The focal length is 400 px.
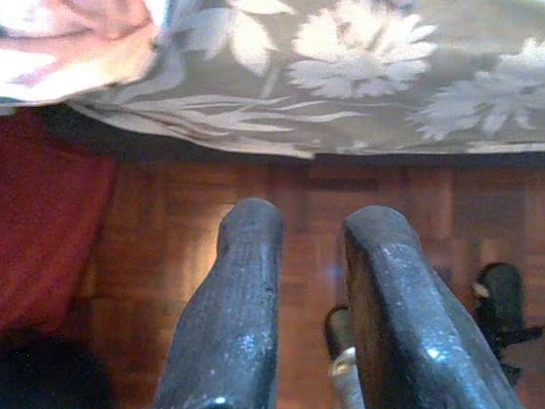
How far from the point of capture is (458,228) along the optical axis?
26.56 inches

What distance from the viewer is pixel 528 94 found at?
327mm

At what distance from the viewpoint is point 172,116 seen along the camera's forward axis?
400 mm

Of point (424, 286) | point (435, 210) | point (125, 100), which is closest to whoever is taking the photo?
point (424, 286)

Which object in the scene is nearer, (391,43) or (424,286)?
(424,286)

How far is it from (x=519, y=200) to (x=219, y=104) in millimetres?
571

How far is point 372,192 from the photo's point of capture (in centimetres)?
68.9

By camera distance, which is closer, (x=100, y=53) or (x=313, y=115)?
(x=100, y=53)

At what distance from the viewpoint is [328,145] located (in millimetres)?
448

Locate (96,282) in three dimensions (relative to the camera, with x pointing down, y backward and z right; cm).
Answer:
(14.3, -73.0, -32.0)

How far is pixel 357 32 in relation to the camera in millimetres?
272

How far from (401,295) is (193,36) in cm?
27.2

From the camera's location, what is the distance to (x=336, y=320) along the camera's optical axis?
2.099ft

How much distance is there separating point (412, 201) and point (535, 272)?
240 mm

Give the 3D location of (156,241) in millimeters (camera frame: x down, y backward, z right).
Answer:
(67, -719, -207)

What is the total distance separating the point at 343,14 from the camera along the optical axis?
0.267 meters

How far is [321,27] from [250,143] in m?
0.208

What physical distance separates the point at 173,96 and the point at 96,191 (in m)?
0.384

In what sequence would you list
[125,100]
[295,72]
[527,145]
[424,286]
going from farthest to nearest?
[527,145] → [125,100] → [295,72] → [424,286]

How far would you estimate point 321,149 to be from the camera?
0.463m

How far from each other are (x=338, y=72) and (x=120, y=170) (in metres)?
0.542

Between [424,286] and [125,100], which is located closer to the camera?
[424,286]

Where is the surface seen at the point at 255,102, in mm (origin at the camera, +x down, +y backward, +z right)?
(-91, -356, -14)
